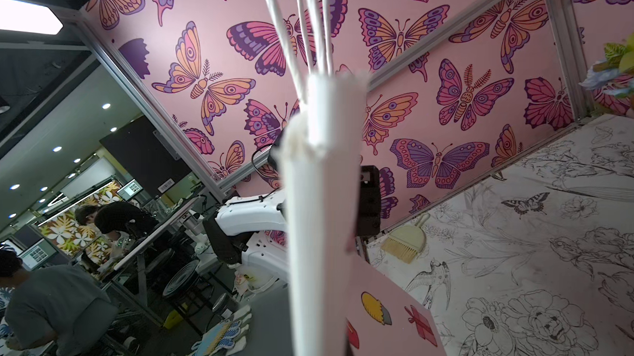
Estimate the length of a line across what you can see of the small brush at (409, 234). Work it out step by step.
Real size ≈ 14.1 cm
Edges: (396, 257), (421, 215)
Size in the image = √((421 - 396)² + (257 - 215)²) = 49 px
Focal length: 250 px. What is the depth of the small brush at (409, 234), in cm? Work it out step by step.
Depth = focal length × real size / size in the image = 250 × 14.1 / 49 = 71.9 cm
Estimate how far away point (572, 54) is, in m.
0.64
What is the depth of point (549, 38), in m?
0.65
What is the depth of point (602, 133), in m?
0.59
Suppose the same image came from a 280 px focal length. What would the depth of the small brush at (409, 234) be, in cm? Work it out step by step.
Depth = focal length × real size / size in the image = 280 × 14.1 / 49 = 80.6 cm
